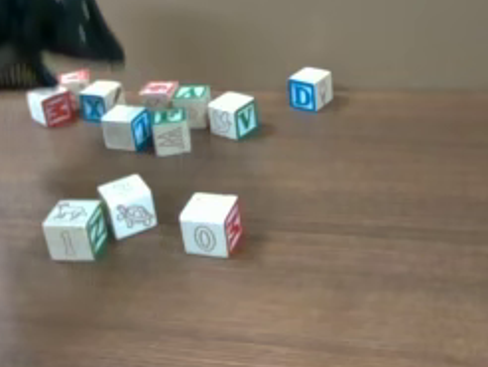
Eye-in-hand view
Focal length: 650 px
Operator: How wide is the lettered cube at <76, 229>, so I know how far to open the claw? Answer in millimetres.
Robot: Around 40 mm.
